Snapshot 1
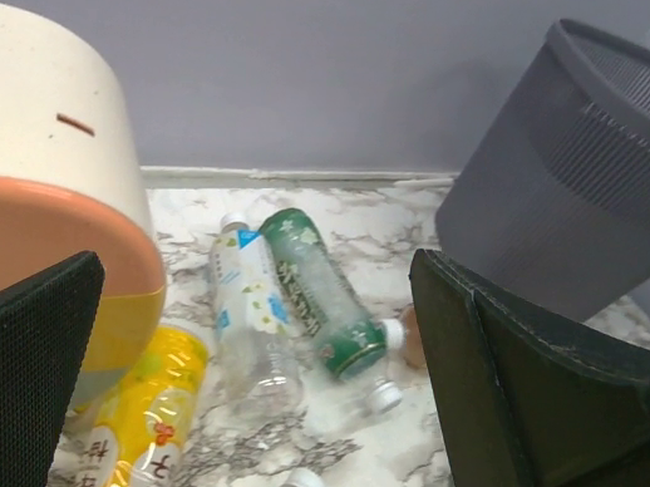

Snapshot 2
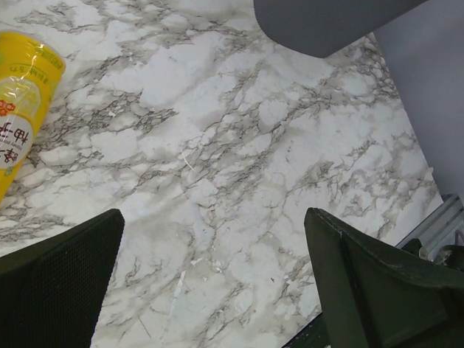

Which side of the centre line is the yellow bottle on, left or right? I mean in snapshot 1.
Left

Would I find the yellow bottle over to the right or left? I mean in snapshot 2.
Left

